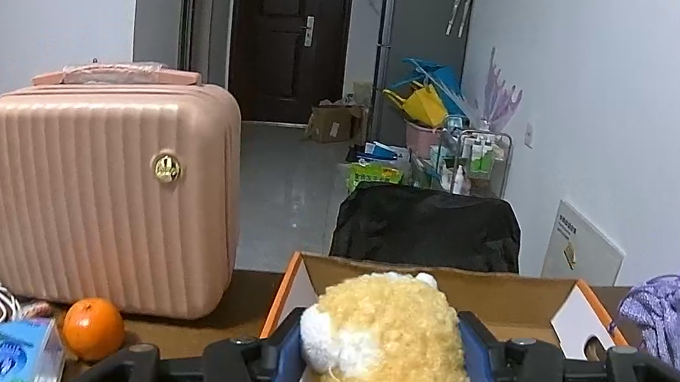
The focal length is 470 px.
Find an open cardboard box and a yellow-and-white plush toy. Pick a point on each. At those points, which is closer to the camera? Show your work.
Open cardboard box: pixel (510, 299), depth ≈ 52.4 cm
Yellow-and-white plush toy: pixel (394, 349), depth ≈ 11.8 cm
Compare the depths: 11.8 < 52.4
Closer: yellow-and-white plush toy
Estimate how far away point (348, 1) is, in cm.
437.9
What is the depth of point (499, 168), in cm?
206.7
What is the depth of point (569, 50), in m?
1.545
